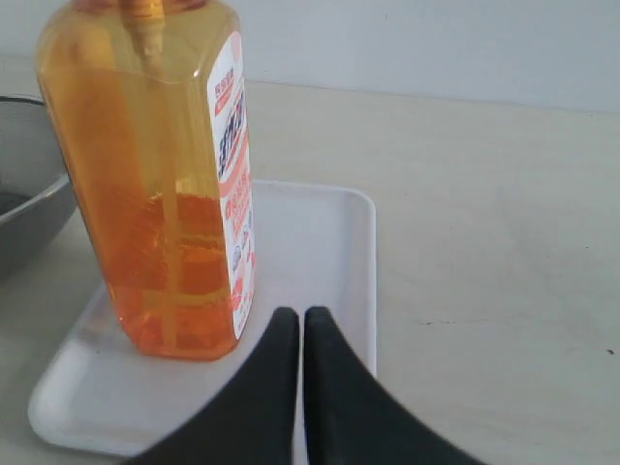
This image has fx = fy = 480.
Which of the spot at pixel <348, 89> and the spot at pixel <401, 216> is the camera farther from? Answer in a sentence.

Between the spot at pixel <348, 89> and the spot at pixel <401, 216>, the object deeper in the scene is the spot at pixel <348, 89>.

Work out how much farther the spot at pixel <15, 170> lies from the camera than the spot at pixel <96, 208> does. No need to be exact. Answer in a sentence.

Compared with the spot at pixel <96, 208>, the spot at pixel <15, 170> is farther from the lens by 8 in.

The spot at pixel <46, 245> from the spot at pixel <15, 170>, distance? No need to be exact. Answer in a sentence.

The spot at pixel <46, 245> and the spot at pixel <15, 170> sit about 4 in from each other.

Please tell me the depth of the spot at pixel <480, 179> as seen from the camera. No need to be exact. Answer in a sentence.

The range from the camera to the spot at pixel <480, 179> is 20 in.

